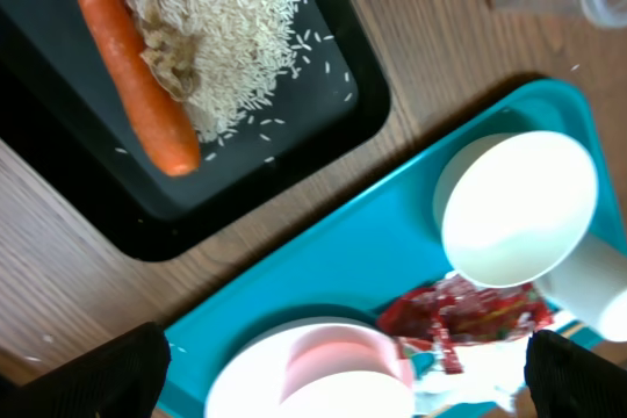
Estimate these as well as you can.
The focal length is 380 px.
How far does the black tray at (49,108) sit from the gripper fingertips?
23.3 centimetres
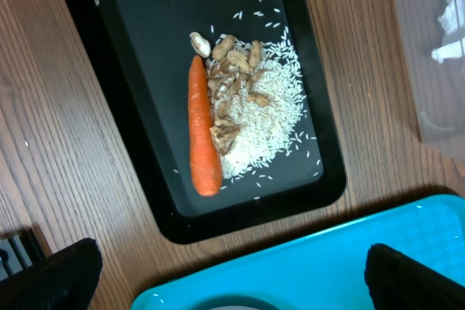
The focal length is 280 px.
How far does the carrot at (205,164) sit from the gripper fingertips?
17.7 centimetres
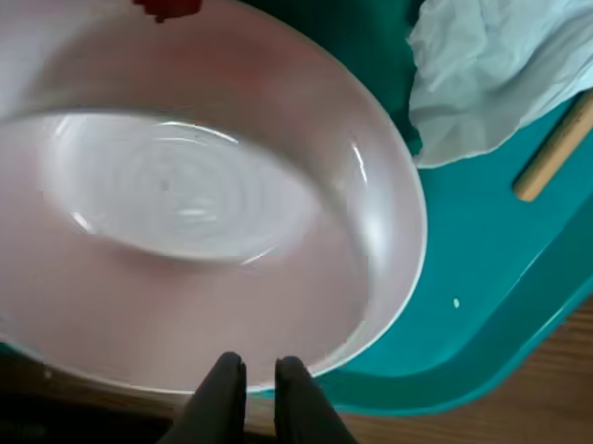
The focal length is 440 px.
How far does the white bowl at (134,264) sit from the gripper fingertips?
9.6 centimetres
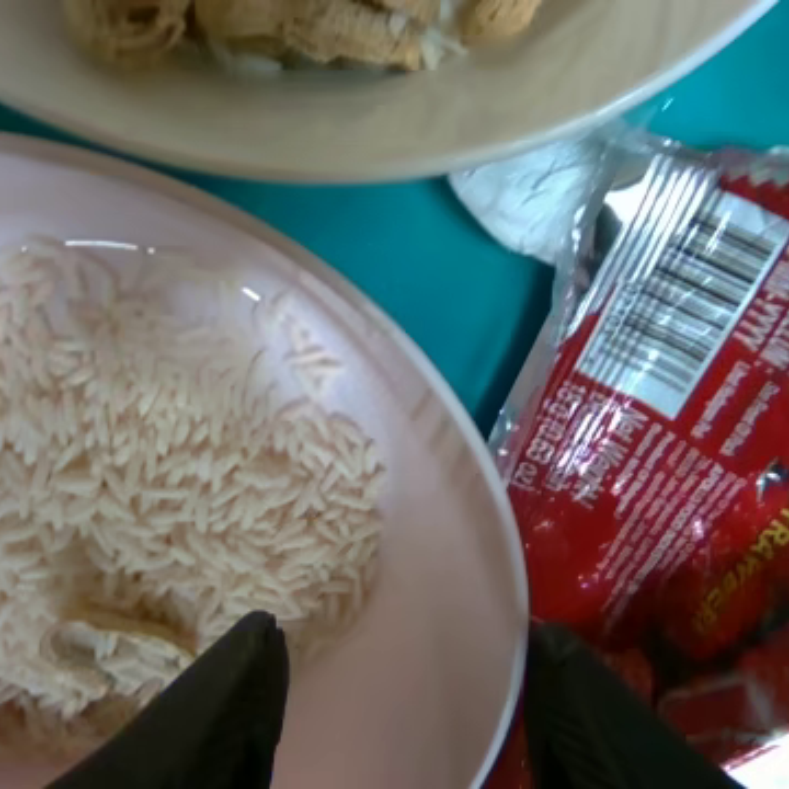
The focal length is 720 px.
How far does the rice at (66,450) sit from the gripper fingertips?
5.9 centimetres
